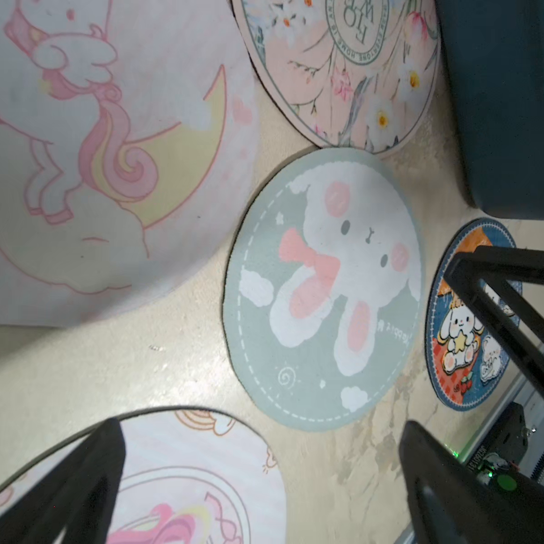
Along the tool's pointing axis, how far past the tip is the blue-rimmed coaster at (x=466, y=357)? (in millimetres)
161 mm.
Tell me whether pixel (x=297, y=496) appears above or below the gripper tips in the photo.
Pixel (x=297, y=496) appears below the gripper tips in the photo.
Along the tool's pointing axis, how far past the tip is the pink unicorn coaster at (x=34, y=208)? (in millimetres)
53 mm.
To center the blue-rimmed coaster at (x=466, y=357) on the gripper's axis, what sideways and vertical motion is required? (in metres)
Move the gripper 0.191 m to the right and 0.120 m down.
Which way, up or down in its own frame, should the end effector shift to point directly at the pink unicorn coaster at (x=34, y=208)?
The gripper should go up.
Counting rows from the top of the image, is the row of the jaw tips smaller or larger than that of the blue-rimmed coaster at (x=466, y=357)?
The row number is larger for the jaw tips.
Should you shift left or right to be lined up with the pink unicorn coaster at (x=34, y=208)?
left
